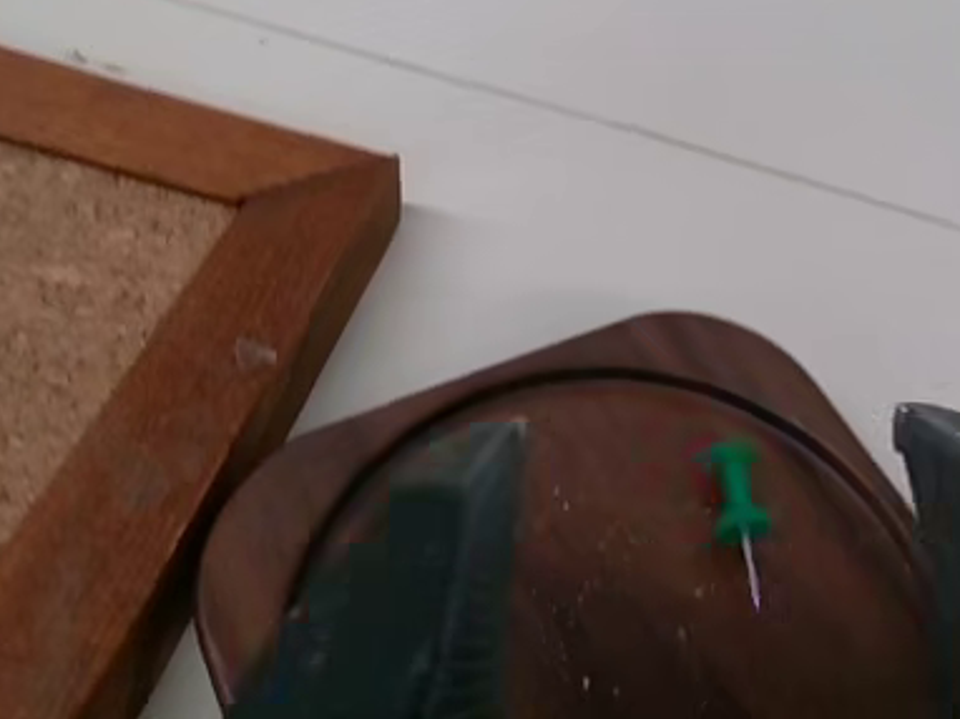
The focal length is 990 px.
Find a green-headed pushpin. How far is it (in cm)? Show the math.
Pixel: (745, 519)
Endpoints: (730, 440), (752, 600)
Span in the image = √((752 - 730)² + (600 - 440)²) = 162 px
Physical span ≈ 2.4 cm
Distance = focal length · physical span / span in the image = 990 · 2.4 / 162 = 14.7 cm
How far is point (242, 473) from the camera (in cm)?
13.5
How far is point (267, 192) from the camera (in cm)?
15.8
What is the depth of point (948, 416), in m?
0.11
